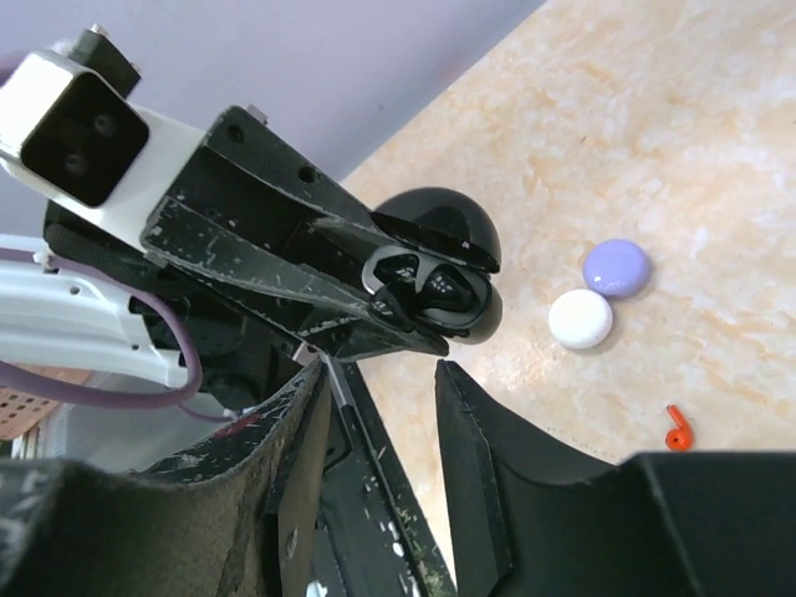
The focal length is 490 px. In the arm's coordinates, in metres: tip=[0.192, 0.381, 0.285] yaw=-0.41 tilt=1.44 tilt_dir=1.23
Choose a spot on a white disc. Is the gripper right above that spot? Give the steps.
White disc: pixel (581, 316)
Going straight down, the gripper lands at: (574, 500)
Gap right in the image ≈ 0.035 m
Gap up in the image ≈ 0.130 m
Image right, in the arm's axes = (cos(yaw), sin(yaw)) = (cos(-0.41), sin(-0.41)) = (0.917, -0.399)
Image up, in the arm's axes = (-sin(yaw), cos(yaw)) = (0.399, 0.917)
Move = gap right × image right + gap up × image up = 0.035 × (0.917, -0.399) + 0.130 × (0.399, 0.917) = (0.084, 0.105) m
Target = tip + move = (0.192, 0.381) + (0.084, 0.105) = (0.276, 0.486) m
Distance to move = √(0.084² + 0.105²) = 0.134 m
Lined up (within 0.02 m)? 0.134 ≥ 0.02, so no
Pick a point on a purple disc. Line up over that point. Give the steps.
Purple disc: pixel (617, 268)
Going straight down, the gripper lands at: (574, 500)
Gap right in the image ≈ 0.070 m
Gap up in the image ≈ 0.161 m
Image right, in the arm's axes = (cos(yaw), sin(yaw)) = (cos(-0.41), sin(-0.41)) = (0.917, -0.399)
Image up, in the arm's axes = (-sin(yaw), cos(yaw)) = (0.399, 0.917)
Move = gap right × image right + gap up × image up = 0.070 × (0.917, -0.399) + 0.161 × (0.399, 0.917) = (0.128, 0.120) m
Target = tip + move = (0.192, 0.381) + (0.128, 0.120) = (0.320, 0.501) m
Distance to move = √(0.128² + 0.120²) = 0.175 m
Lined up before moving (within 0.02 m)? 0.175 ≥ 0.02, so no
